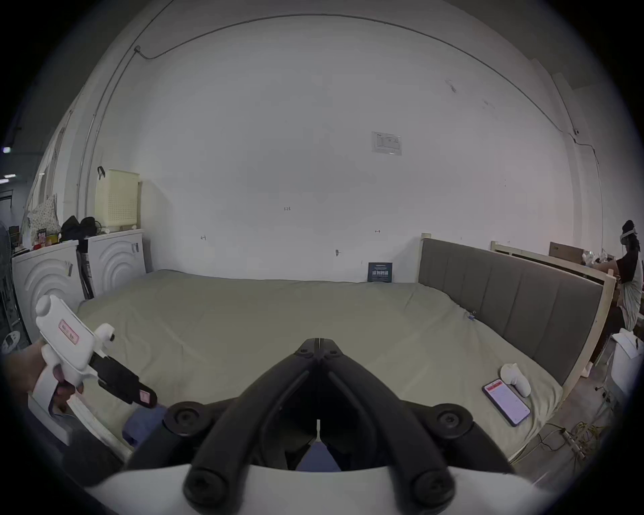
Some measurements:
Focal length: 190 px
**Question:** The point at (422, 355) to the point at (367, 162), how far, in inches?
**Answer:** The direct distance between the point at (422, 355) and the point at (367, 162) works out to 45.7 in.

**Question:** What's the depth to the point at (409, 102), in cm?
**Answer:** The point at (409, 102) sits 105.0 cm from the camera.

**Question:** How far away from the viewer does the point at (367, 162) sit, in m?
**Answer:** The estimated depth of the point at (367, 162) from the camera is 1.159 m.

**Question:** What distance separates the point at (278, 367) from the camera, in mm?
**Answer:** The point at (278, 367) is at a depth of 76 mm.

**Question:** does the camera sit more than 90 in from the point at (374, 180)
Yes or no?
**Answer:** No.

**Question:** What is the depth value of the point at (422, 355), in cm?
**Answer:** Relative to the camera, the point at (422, 355) sits at a depth of 47.2 cm.

